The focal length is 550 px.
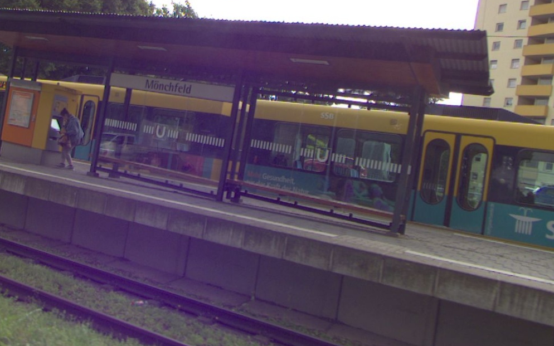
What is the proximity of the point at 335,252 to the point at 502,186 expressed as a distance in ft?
22.7

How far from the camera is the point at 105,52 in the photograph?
462 inches

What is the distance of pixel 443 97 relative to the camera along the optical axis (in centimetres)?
1124

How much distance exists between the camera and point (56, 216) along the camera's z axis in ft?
31.6

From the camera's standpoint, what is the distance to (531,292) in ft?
20.8

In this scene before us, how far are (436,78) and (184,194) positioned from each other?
17.2 ft

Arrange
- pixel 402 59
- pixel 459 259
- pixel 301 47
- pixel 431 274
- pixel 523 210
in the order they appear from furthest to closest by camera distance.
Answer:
pixel 523 210, pixel 301 47, pixel 402 59, pixel 459 259, pixel 431 274

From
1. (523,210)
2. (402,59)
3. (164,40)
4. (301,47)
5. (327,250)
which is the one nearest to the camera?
(327,250)

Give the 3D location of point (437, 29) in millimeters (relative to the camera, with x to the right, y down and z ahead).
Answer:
(2123, -1881, 7804)

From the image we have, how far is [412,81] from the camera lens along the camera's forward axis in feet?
31.1

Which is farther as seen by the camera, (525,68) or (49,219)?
(525,68)

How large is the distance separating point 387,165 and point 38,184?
627 centimetres

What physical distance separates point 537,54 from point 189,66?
8202 centimetres

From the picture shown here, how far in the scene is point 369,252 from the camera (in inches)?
272

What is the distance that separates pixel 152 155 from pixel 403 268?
10.6 meters

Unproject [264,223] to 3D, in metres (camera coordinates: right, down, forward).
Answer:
(-0.20, 0.68, 7.89)

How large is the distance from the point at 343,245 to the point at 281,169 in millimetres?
7614

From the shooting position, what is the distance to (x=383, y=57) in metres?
8.66

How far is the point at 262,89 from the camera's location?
11464mm

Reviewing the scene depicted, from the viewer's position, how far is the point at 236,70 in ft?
36.1

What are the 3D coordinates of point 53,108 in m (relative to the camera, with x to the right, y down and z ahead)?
(-5.39, -1.48, 12.57)

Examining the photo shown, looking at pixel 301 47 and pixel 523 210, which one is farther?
pixel 523 210

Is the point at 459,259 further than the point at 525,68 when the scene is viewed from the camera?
No
